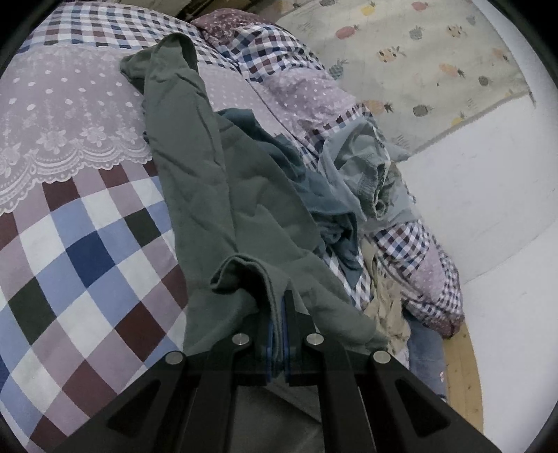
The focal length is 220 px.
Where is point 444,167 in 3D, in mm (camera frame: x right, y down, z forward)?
(959, -418, 874)

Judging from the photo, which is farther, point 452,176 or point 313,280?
point 452,176

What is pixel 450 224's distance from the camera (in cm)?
100.3

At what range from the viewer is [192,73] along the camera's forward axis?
0.156 metres

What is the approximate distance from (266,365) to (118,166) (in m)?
0.165

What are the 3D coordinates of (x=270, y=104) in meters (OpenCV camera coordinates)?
(-0.013, -0.389, 0.521)

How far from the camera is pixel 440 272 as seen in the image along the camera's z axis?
764mm

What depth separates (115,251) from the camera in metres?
0.102

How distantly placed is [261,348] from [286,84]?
665 millimetres

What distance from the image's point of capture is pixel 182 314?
0.415 feet

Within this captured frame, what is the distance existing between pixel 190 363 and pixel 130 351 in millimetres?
51

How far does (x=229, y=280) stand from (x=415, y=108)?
1.248m

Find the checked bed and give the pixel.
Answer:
(87, 251)

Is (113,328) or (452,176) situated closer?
(113,328)

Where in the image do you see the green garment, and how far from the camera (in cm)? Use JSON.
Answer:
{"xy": [209, 195], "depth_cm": 15.6}

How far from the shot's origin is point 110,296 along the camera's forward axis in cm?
8.8

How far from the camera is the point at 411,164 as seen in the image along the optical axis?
949 mm

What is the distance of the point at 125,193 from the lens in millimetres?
124

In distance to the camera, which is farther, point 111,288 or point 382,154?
point 382,154
